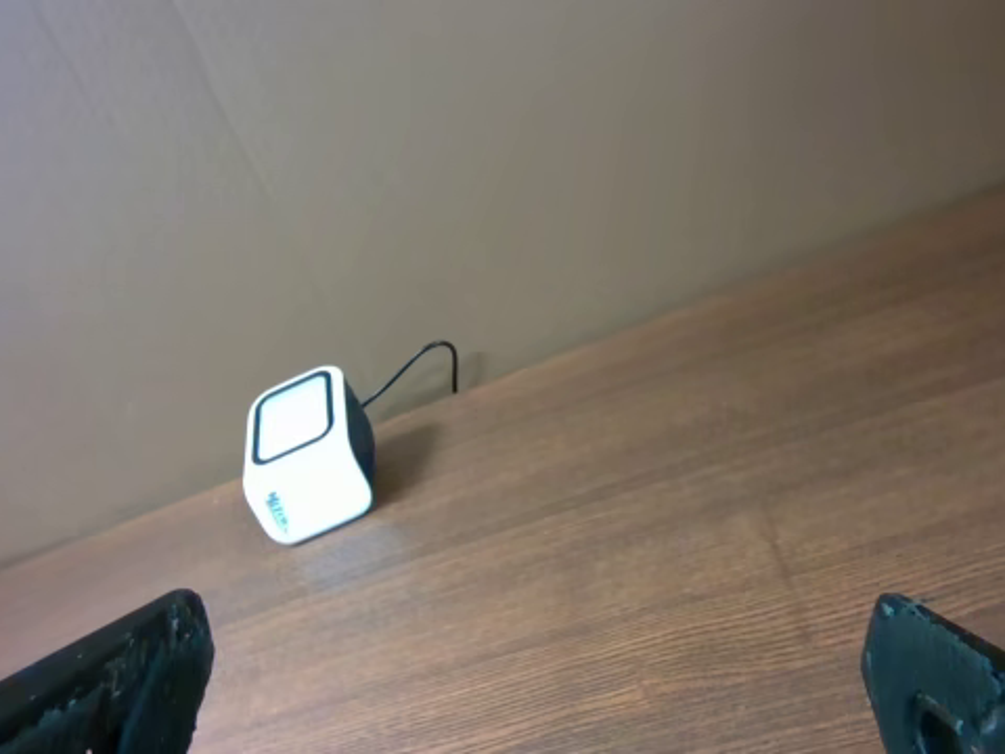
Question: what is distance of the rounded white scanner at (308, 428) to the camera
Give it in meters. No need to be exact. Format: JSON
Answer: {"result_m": 0.53}

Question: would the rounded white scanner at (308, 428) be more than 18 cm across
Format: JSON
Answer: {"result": false}

